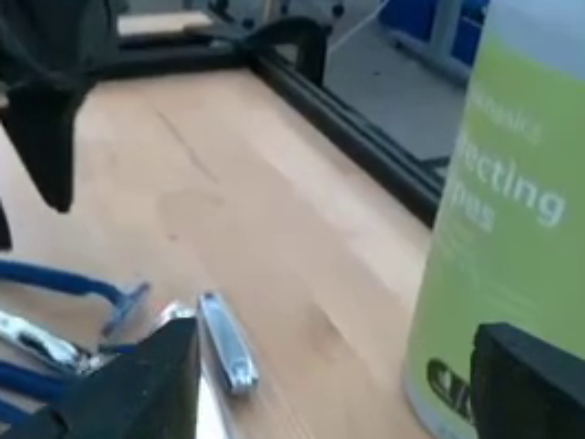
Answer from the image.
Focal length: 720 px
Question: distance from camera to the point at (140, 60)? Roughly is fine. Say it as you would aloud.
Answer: twenty-six inches

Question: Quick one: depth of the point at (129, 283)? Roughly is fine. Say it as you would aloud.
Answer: sixteen inches

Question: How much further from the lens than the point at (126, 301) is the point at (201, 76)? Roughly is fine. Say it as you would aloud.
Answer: twelve inches

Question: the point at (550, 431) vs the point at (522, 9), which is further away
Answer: the point at (522, 9)

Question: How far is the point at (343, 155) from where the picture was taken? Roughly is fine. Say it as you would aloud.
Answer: twenty-two inches

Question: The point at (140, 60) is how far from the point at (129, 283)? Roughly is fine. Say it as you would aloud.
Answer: thirteen inches

